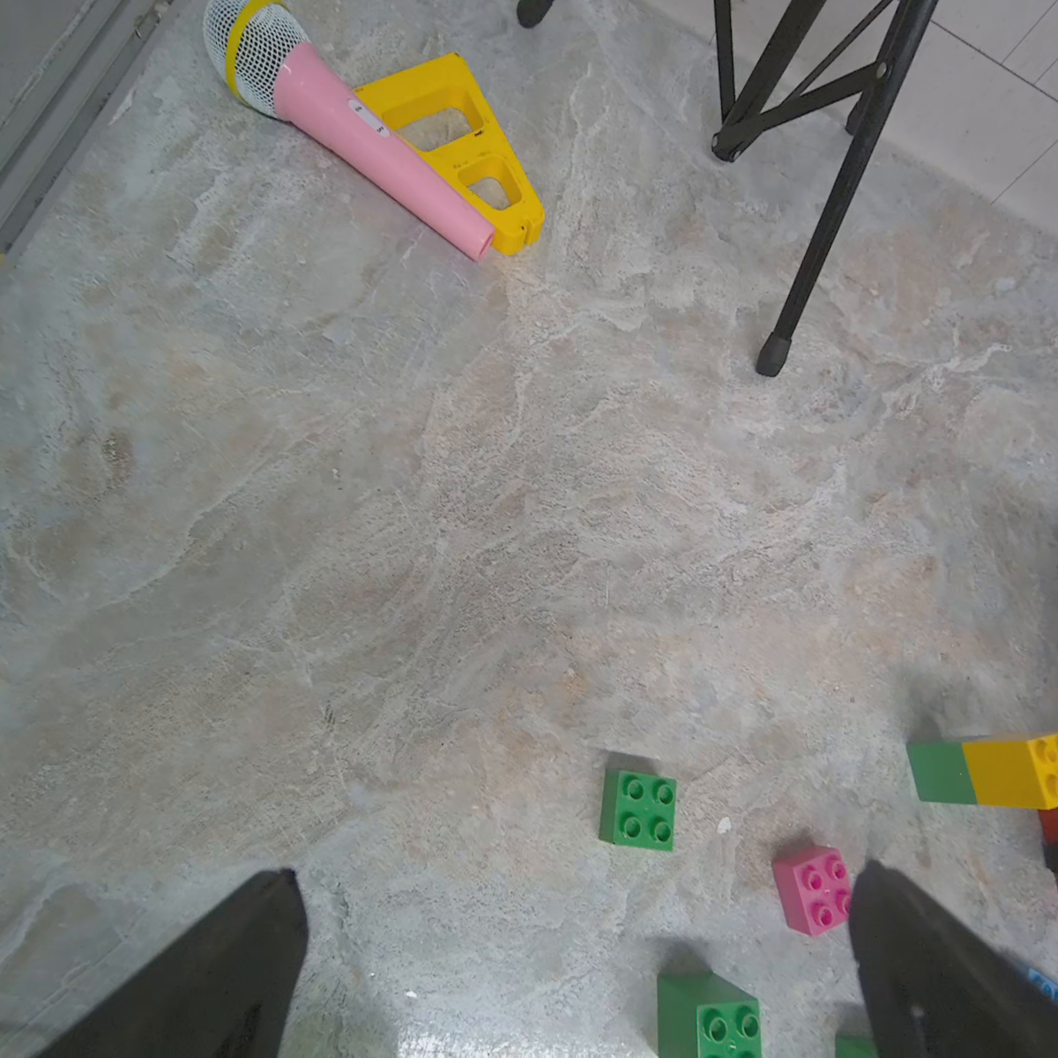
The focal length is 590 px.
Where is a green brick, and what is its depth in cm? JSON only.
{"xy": [704, 1011], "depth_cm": 25.5}
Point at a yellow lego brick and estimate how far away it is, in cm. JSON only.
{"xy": [1022, 769], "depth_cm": 31.3}
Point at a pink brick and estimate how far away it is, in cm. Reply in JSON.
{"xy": [810, 875], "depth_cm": 30.1}
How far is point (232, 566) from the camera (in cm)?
27.3
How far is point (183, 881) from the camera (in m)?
0.24
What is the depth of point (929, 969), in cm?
7.1
